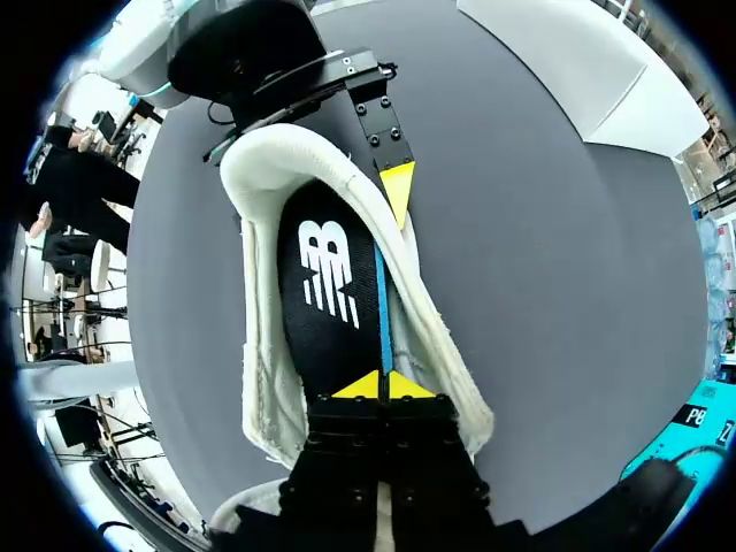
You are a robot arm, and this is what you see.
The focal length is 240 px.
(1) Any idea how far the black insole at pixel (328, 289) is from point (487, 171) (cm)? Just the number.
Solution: 15.6
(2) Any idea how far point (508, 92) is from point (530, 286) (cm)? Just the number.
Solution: 21.2
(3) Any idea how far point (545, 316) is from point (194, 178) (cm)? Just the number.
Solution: 40.8
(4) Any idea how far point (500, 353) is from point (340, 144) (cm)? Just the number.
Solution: 22.1
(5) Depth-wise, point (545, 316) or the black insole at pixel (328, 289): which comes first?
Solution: black insole at pixel (328, 289)
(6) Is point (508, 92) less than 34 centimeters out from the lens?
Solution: yes
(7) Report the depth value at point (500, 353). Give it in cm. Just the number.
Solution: 16.0
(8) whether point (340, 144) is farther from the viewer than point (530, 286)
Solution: yes
